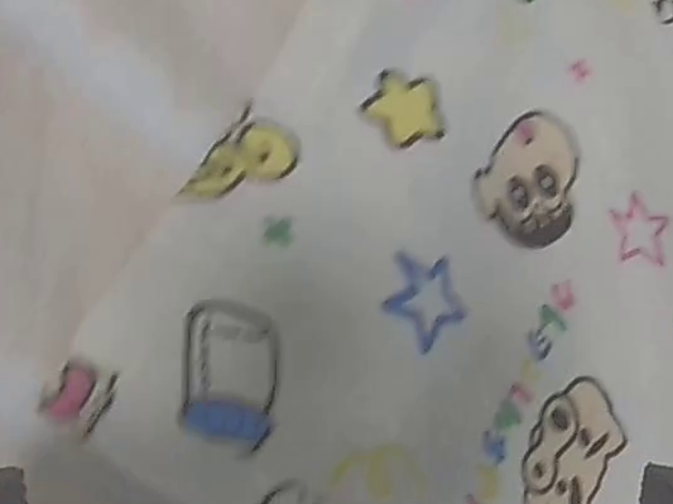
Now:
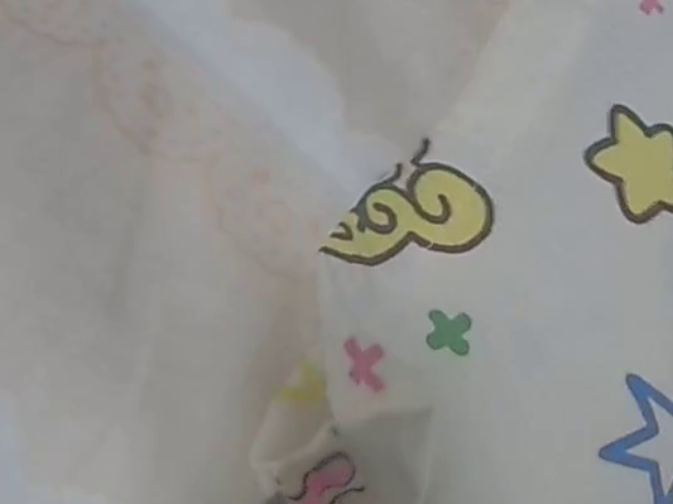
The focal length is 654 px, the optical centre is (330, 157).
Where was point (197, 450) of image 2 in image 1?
[89, 325]
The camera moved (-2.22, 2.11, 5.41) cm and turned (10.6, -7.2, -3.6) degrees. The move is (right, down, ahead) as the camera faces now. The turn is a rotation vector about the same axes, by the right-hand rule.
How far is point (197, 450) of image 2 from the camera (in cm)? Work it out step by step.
Same point in image 1: (89, 325)
Lens distortion: too large to triangulate
Depth by eye ≈ 8.6 cm
